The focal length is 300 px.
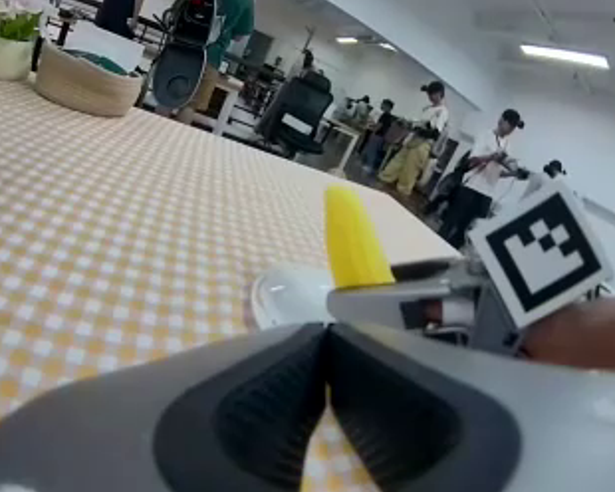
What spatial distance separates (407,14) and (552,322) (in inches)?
172.02

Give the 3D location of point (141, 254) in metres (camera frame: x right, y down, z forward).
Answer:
(-0.148, 0.013, 0.255)

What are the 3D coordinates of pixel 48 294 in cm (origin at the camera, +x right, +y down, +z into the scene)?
(-17.6, 4.3, 17.5)

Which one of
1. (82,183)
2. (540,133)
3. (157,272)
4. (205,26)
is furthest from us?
(540,133)

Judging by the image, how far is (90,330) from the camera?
0.176 meters

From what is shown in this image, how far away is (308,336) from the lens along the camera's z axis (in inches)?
4.01

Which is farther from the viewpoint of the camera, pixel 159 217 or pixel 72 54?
pixel 72 54

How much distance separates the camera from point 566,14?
7.050ft

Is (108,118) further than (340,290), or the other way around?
(108,118)

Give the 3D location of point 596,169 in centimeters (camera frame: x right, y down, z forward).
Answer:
(394.9, -80.7, 301.9)

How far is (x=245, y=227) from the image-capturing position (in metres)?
0.385

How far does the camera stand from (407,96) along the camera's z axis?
4490 mm

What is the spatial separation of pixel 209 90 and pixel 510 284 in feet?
7.028

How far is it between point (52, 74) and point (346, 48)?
5354mm

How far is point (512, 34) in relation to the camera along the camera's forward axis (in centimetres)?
299.4

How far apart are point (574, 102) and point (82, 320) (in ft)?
17.859

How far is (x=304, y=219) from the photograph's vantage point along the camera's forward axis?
0.493 metres

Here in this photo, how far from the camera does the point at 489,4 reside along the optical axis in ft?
9.413

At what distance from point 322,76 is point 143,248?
3.002 m

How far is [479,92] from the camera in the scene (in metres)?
4.081

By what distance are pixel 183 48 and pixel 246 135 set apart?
6.527 ft

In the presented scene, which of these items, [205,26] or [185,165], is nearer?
[185,165]

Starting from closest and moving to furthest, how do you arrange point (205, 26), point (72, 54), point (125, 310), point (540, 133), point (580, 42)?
point (125, 310) < point (72, 54) < point (205, 26) < point (580, 42) < point (540, 133)
